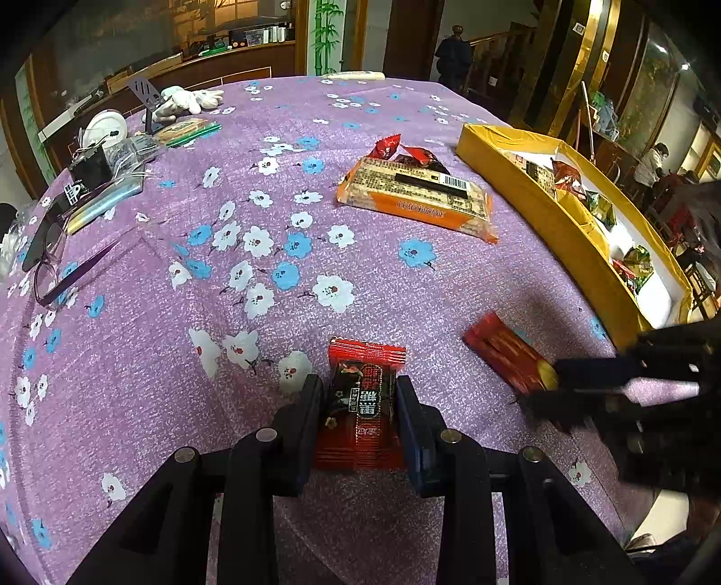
Question: Tell me if pixel <346, 229> is beyond 100 millimeters from the camera. Answer yes or no.
Answer: yes

Question: From the camera, how far is the white glove at <189, 101>? Give it in mm.
Answer: 313 millimeters

Question: Please determine whether pixel <241, 383> is closer to the camera than the orange cracker pack at <417, 196>. Answer yes or no.
Answer: yes

Question: Distance of the yellow-rimmed tray at <541, 212> from the lens? Give it in mm.
Answer: 197 millimeters

Question: Which has the larger distance to the camera, pixel <156, 279> or pixel <412, 127>?
Answer: pixel <412, 127>

Question: Work out how far pixel <400, 461> is from the camera's viewpoint. Give it in mm.
Answer: 98 millimeters

Question: Which one is closer to the lens, pixel <507, 456> or pixel <553, 143>, in this image?
Answer: pixel <507, 456>

